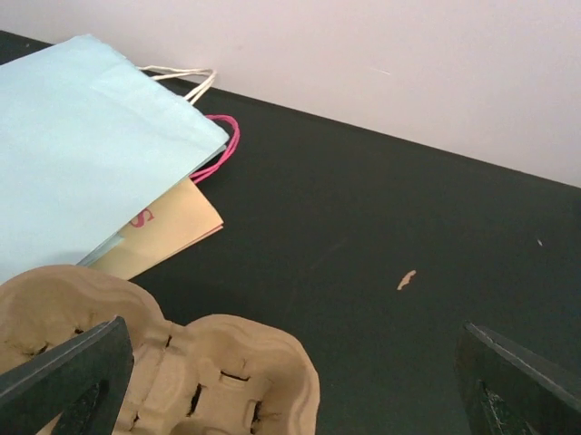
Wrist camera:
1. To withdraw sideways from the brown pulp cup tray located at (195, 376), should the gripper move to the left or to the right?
right
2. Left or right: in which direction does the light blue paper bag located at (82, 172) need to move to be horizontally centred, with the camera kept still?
right
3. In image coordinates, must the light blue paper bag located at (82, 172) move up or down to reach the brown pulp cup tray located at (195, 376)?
down
